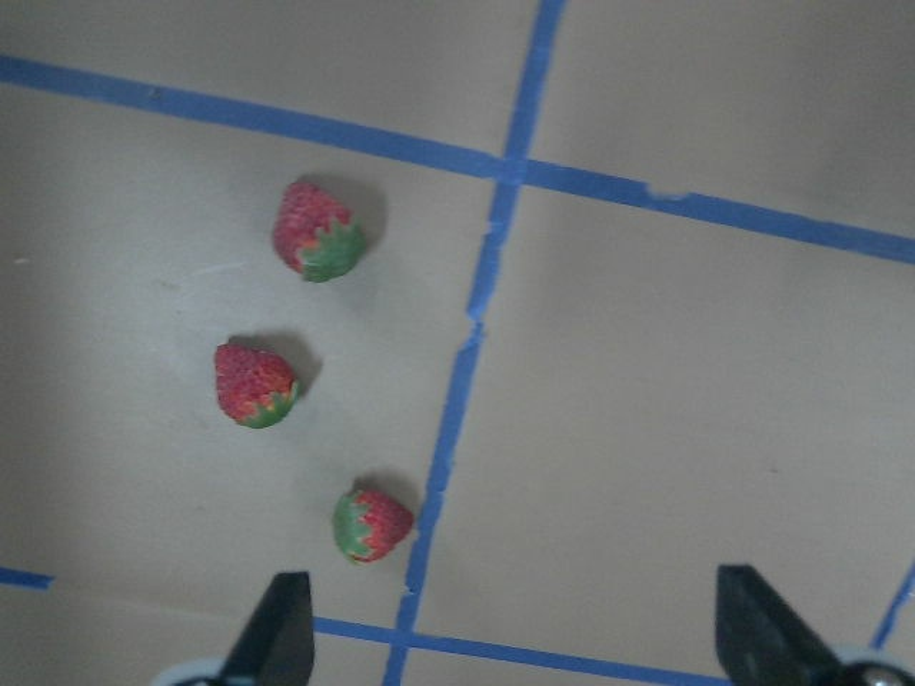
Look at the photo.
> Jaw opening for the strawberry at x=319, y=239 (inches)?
1.3
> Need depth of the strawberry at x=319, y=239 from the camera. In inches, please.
9.3
